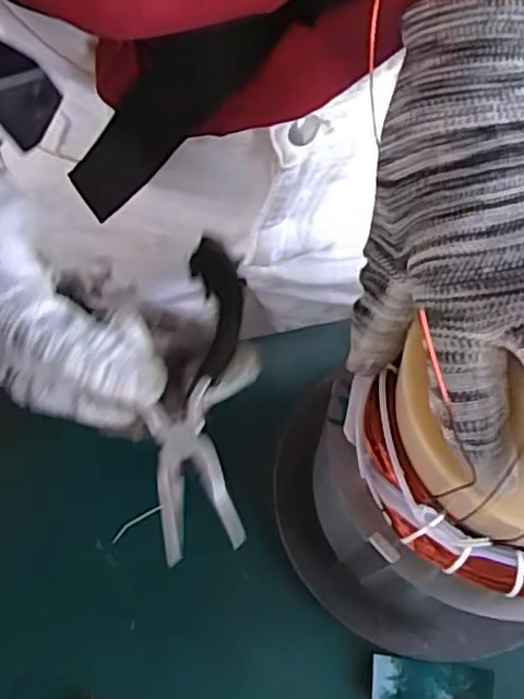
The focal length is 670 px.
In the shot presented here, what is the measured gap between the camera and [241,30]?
0.295 metres

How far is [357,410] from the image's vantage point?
0.287 m

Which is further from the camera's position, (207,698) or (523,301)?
(207,698)

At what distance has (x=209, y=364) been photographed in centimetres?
26.6

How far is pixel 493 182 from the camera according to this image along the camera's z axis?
208 mm

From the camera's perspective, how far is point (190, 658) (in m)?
0.396

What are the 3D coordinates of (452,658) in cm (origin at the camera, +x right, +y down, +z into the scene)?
(11.1, 18.0, 38.9)

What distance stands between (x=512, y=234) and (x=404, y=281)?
0.162 feet

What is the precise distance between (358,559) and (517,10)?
27.7cm

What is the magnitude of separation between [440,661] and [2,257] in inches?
13.01

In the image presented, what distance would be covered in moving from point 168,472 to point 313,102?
0.596 ft

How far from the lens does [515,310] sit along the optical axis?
0.198 metres

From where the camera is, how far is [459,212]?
0.210 m

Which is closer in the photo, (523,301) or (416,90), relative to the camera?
(523,301)

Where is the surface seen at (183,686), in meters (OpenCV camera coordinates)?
(-0.047, 0.201, 0.390)

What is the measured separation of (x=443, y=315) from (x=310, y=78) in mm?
149

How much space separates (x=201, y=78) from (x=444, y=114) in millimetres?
130

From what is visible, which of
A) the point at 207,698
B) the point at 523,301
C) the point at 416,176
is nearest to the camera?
the point at 523,301

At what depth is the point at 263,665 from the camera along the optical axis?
39.5 centimetres

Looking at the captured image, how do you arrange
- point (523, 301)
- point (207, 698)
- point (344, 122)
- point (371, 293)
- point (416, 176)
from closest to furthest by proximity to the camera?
1. point (523, 301)
2. point (416, 176)
3. point (371, 293)
4. point (344, 122)
5. point (207, 698)

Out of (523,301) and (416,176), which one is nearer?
(523,301)

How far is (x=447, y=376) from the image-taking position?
206mm

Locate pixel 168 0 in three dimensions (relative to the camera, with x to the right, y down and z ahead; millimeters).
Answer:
(-31, -116, 230)
